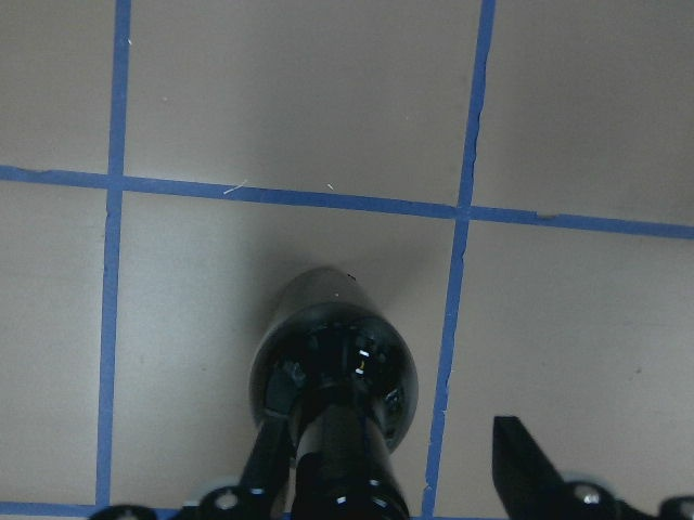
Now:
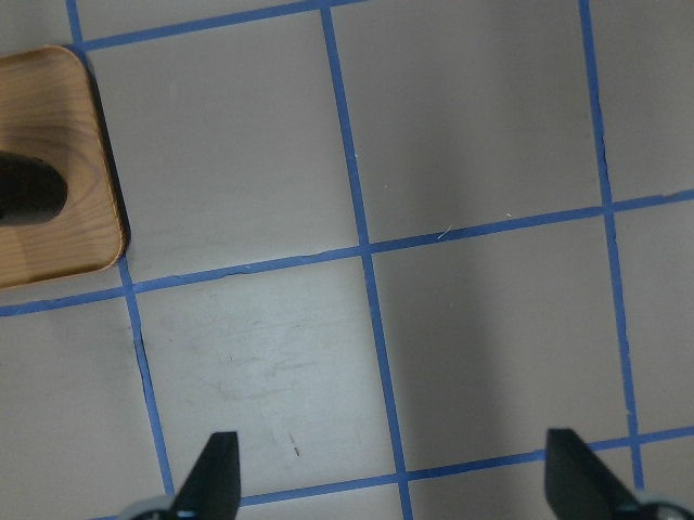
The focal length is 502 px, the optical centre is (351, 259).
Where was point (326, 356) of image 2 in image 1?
[25, 322]
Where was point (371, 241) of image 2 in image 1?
[126, 172]
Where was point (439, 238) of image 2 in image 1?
[226, 194]
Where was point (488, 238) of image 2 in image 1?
[295, 211]
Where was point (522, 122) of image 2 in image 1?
[377, 63]
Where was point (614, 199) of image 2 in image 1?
[474, 203]
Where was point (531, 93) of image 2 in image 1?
[400, 26]
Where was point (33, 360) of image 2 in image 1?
out of view
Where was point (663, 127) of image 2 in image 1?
[559, 123]
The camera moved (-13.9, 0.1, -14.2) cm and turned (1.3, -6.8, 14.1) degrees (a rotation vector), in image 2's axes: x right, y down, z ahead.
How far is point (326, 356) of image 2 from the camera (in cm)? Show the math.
Match in image 1: (25, 322)
Lens distortion: small
With the camera's turn undone = (25, 322) rotated by (-1.3, 6.8, -14.1) degrees = (127, 395)
Parallax in x = 127 − 326 = -199 px
Pixels from centre = 127 − 351 = -224 px
Depth = (focal length × move right − pixels from centre × move ahead) ÷ parallax = (502 × (-13.9) − (-224) × (-14.2)) ÷ (-199) = (-6977.8 − 3180.8) ÷ (-199) = -10158.6 ÷ (-199) = 51.0 cm
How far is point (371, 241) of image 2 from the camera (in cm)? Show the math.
Match in image 1: (126, 172)
Lens distortion: small
With the camera's turn undone = (126, 172) rotated by (-1.3, 6.8, -14.1) degrees = (182, 235)
Parallax in x = 182 − 371 = -189 px
Pixels from centre = 182 − 351 = -169 px
Depth = (focal length × move right − pixels from centre × move ahead) ÷ parallax = (502 × (-13.9) − (-169) × (-14.2)) ÷ (-189) = (-6977.8 − 2399.8) ÷ (-189) = -9377.6 ÷ (-189) = 49.6 cm
